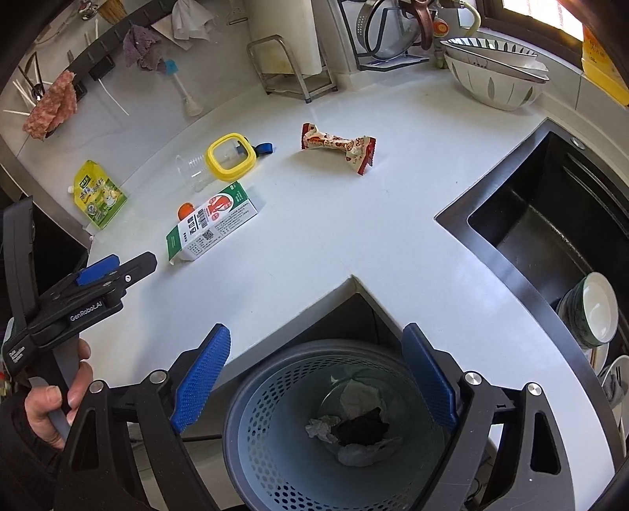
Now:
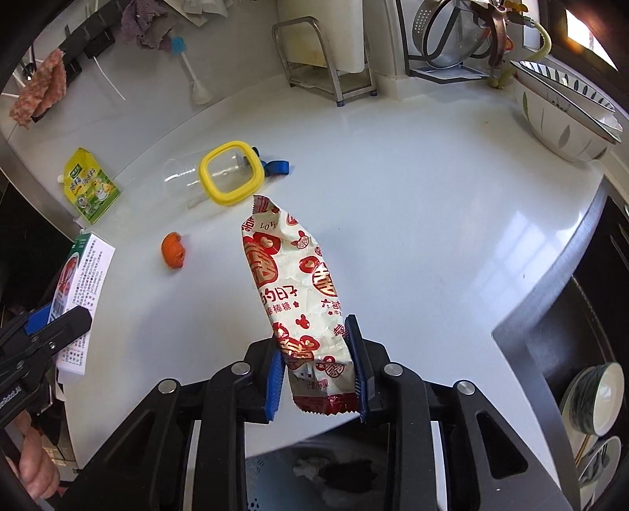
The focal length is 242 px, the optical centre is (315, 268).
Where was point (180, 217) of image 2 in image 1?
[189, 198]
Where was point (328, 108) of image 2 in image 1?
[299, 106]
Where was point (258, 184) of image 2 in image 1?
[252, 161]
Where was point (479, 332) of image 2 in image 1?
[422, 219]
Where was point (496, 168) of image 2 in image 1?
[432, 123]
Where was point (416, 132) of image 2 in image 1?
[367, 110]
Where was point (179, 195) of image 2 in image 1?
[187, 184]
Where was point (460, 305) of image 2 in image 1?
[404, 205]
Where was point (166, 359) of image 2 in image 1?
[186, 291]
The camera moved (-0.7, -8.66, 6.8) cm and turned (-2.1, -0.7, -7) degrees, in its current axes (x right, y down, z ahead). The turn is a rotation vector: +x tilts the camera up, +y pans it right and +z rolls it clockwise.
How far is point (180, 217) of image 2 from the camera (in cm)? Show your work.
Same point in image 1: (189, 198)
Lens distortion: too large to triangulate
Depth ≈ 28.2 cm
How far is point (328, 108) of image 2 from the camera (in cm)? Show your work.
Same point in image 1: (299, 106)
Lens distortion: too large to triangulate
Depth ≈ 33.6 cm
